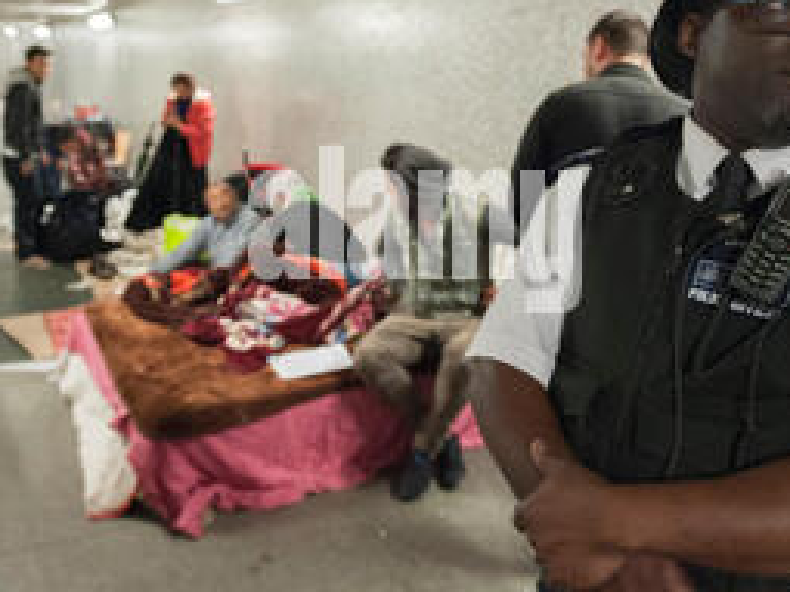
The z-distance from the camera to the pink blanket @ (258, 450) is 2528 mm.
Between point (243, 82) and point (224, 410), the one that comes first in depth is point (243, 82).
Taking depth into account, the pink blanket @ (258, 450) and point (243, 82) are 1569 mm apart.
